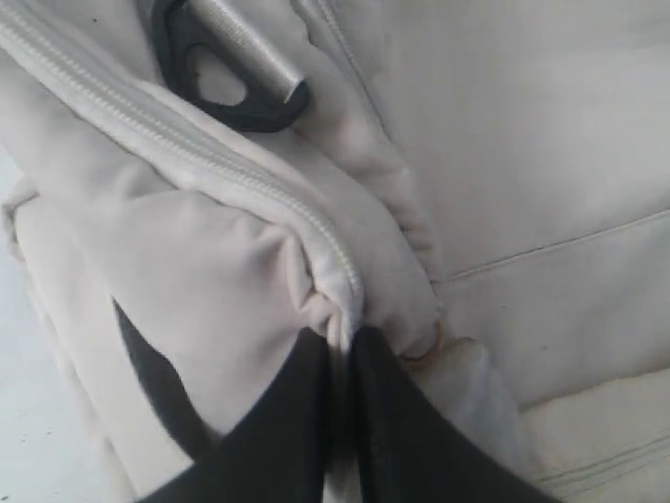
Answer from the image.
What's the camera-distance offset of the surface at column 318, row 342 beyond the surface at column 399, row 413?
=> 1.0 inches.
Looking at this photo, what's the depth of the surface at column 280, row 393?
=> 3.4 inches.
what is distance of the surface at column 316, row 450 to the camera
=> 2.8 inches.
How far off is the surface at column 250, row 449 from whoever took this picture?
=> 2.8 inches.
